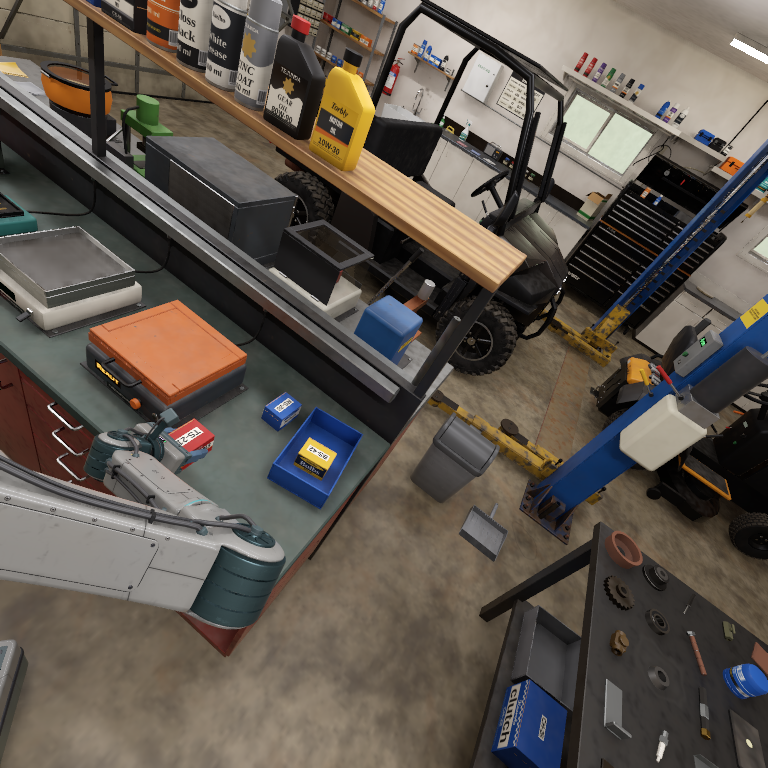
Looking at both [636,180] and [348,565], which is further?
[636,180]

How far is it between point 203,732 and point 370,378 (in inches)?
51.32

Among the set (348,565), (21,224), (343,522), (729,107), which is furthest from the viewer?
(729,107)

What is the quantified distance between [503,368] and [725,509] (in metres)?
2.333

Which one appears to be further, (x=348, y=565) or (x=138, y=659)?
(x=348, y=565)

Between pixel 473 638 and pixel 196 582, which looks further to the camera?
pixel 473 638

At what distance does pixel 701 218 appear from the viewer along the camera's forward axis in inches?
158.79

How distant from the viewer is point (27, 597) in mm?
1419

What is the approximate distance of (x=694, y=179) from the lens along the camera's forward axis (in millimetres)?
5016

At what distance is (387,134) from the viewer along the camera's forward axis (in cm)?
309.7

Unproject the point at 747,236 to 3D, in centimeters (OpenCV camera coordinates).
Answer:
(461.4, -187.2, 525.4)

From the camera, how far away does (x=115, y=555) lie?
1.347 feet

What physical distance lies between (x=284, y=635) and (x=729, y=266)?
6760 mm

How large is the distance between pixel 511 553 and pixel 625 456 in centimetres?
84.2

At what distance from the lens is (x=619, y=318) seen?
15.111 ft

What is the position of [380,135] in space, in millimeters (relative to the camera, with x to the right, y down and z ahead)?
(-26, -1834, 3054)

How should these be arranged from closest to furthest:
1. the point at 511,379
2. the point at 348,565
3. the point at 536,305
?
the point at 348,565 < the point at 536,305 < the point at 511,379

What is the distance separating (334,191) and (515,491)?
295.9 centimetres

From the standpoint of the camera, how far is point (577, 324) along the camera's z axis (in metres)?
5.450

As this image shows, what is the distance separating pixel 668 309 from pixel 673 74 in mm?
2778

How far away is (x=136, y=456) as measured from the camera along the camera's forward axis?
0.669 m

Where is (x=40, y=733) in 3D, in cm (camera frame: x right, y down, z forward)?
(-101.6, 103.4, 122.4)

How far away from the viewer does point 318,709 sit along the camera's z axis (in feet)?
5.023
